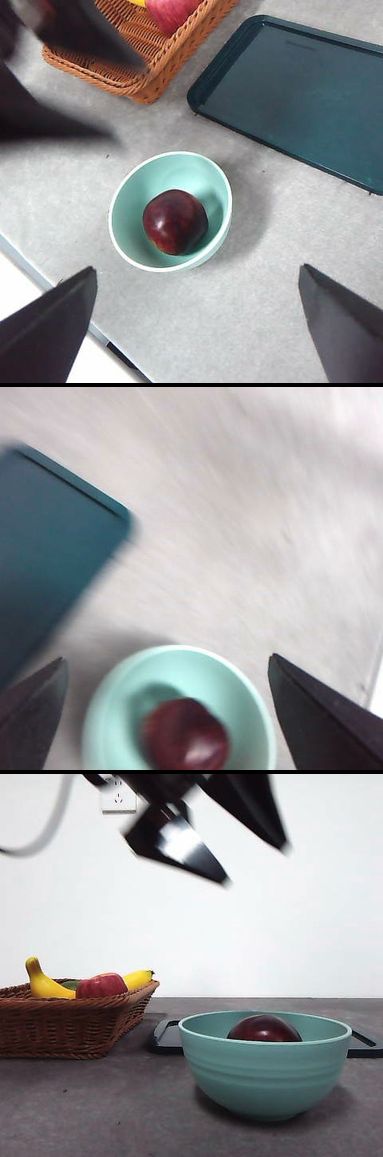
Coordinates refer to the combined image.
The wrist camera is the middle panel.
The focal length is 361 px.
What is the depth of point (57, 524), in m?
0.344
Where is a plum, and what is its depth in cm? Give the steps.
Location: (187, 735)
Edge pixels: (144, 734), (226, 734)
Apparent size = 226 − 144 = 82 px
Real size ≈ 5.6 cm
Distance = focal length × real size ÷ apparent size = 361 × 5.6 ÷ 82 = 24.7 cm
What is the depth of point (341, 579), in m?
0.379
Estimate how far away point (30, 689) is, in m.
0.098
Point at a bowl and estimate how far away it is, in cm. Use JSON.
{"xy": [116, 707], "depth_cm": 28.4}
